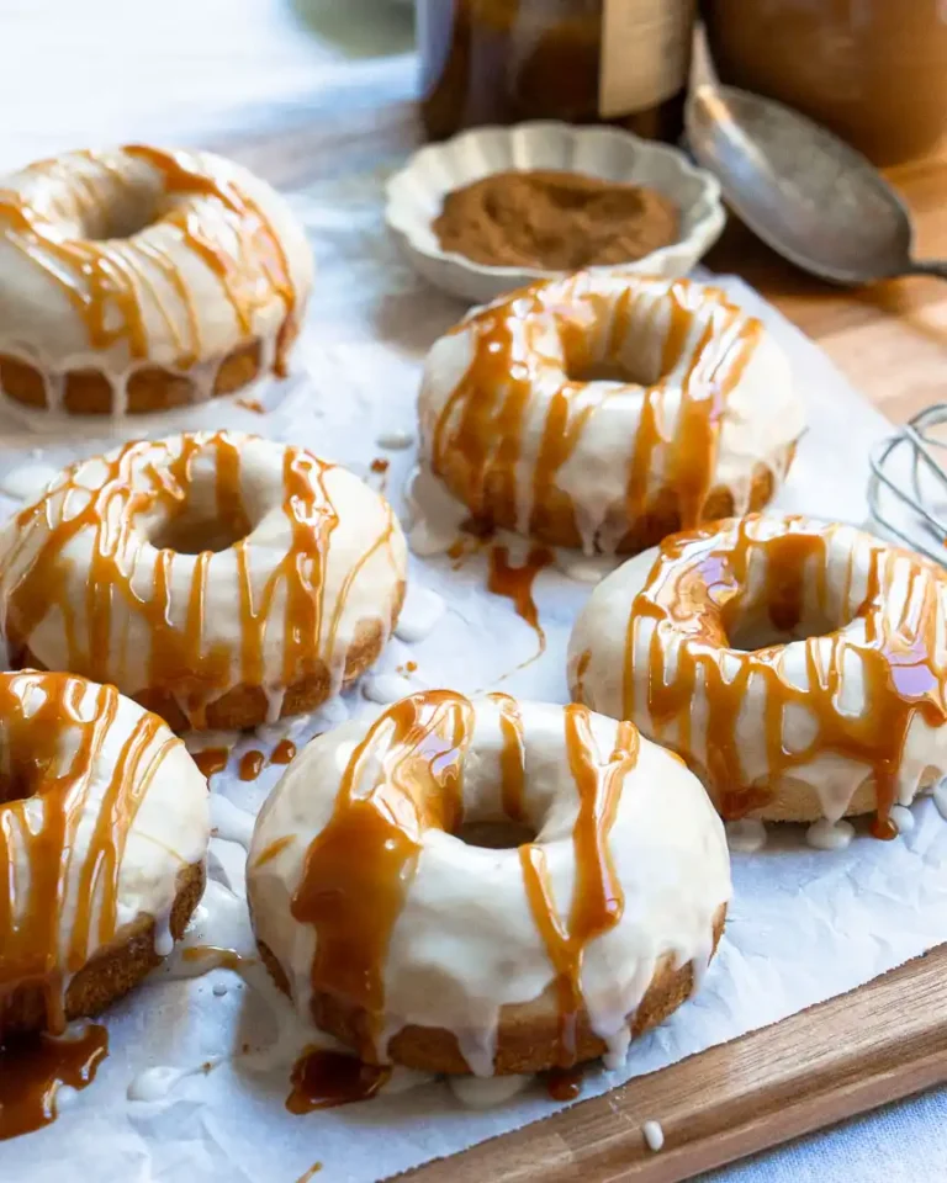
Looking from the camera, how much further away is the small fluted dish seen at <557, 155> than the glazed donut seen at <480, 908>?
Approx. 22 cm.
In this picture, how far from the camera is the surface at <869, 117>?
Approx. 60 cm.
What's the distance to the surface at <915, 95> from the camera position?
Approx. 60 cm.
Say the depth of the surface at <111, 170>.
Approx. 54 cm.
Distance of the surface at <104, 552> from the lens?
Approx. 44 cm.
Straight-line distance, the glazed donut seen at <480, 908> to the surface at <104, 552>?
Approx. 12 cm.
